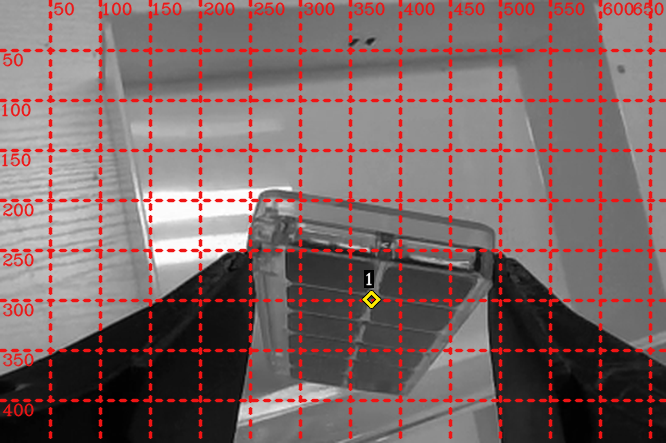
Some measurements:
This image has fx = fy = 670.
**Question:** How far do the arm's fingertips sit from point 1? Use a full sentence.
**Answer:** Measured at the fingertips, my distance to point 1 is 0.7cm.

